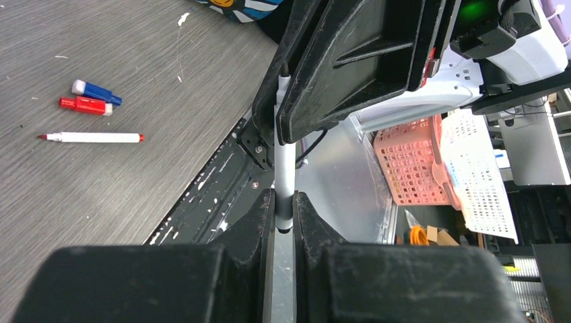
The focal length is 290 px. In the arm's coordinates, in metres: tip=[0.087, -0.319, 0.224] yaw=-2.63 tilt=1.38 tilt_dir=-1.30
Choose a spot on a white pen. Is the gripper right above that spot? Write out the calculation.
White pen: at (64, 137)
Spot straight below the gripper: (108, 235)
Gap right in the picture: about -0.058 m
Gap up in the picture: about 0.077 m
Picture right, in the arm's axes = (cos(yaw), sin(yaw)) = (cos(-2.63), sin(-2.63)) = (-0.872, -0.490)
Picture up, in the arm's axes = (-sin(yaw), cos(yaw)) = (0.490, -0.872)
Move = gap right * picture right + gap up * picture up = -0.058 * (-0.872, -0.490) + 0.077 * (0.490, -0.872) = (0.088, -0.039) m
Target = tip + move = (0.087, -0.319) + (0.088, -0.039) = (0.175, -0.358) m
Length of the move = sqrt(0.088^2 + (-0.039)^2) = 0.096 m
Lined up (within 0.02 m)? 0.096 >= 0.02, so no
